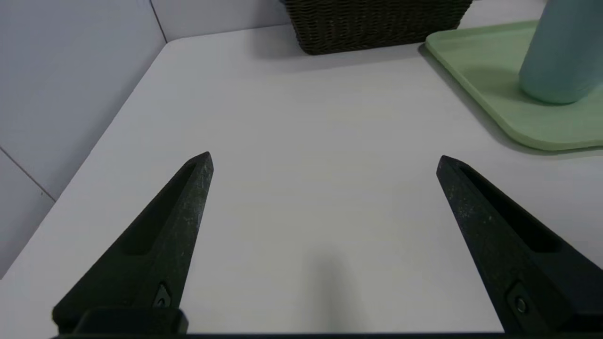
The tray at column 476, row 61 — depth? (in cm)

about 38.3cm

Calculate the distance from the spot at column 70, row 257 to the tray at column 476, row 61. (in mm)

about 475mm

